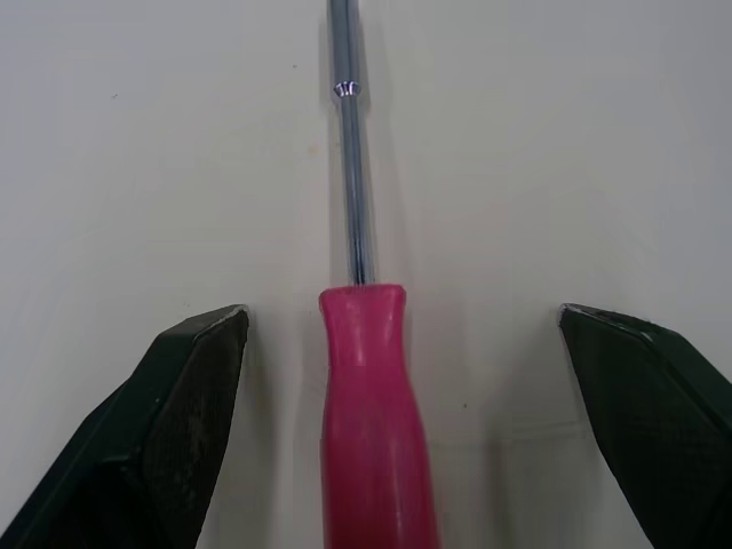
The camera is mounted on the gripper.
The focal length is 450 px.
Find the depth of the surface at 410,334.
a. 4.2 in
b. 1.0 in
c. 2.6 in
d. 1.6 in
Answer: a.
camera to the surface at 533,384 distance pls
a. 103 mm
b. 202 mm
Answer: a.
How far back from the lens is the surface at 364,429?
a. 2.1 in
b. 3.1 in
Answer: b.
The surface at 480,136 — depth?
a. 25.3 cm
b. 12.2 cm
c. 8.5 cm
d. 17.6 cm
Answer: b.
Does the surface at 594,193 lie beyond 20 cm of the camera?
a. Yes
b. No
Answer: b.
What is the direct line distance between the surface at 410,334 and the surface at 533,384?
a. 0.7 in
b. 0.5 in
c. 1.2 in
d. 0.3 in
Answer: c.
